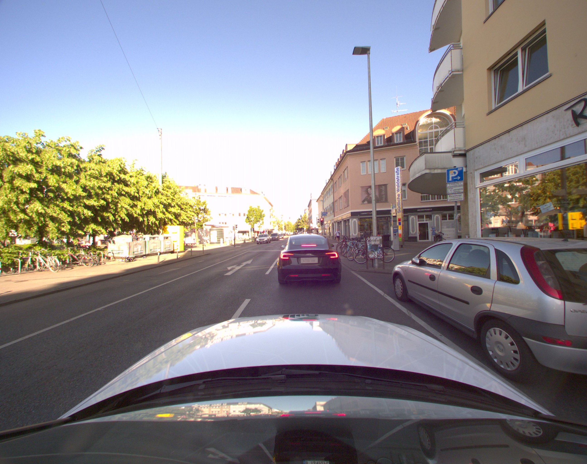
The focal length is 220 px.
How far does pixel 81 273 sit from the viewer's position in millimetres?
9873

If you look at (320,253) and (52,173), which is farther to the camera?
(52,173)

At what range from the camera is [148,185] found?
1790cm

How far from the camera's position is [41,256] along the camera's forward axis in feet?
34.8

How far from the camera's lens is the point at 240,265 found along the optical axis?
1044 cm

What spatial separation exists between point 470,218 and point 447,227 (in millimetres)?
18134

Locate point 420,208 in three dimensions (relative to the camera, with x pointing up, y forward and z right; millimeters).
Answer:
(2438, 24521, 13735)

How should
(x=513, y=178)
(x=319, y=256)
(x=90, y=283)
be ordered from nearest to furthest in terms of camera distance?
(x=319, y=256) → (x=513, y=178) → (x=90, y=283)

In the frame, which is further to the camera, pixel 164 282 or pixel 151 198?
pixel 151 198

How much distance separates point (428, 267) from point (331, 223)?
133ft

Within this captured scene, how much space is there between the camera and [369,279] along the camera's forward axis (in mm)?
6843

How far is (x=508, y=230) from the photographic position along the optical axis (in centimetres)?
816

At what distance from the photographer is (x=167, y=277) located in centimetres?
827

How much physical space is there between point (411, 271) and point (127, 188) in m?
17.5

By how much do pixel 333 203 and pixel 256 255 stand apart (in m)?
26.8

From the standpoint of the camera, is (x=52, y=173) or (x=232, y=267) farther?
(x=52, y=173)

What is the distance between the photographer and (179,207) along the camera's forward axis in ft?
72.0

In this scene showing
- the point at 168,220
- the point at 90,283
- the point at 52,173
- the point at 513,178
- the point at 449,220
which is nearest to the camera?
the point at 513,178

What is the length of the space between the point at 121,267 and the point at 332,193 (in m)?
34.8

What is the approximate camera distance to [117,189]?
14.4m

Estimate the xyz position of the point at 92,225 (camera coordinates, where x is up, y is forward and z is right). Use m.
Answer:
(0.29, 12.72, -11.89)

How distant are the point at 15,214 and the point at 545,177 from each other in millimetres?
24684

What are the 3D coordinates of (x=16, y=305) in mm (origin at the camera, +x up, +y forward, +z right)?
(-1900, 5699, -7291)
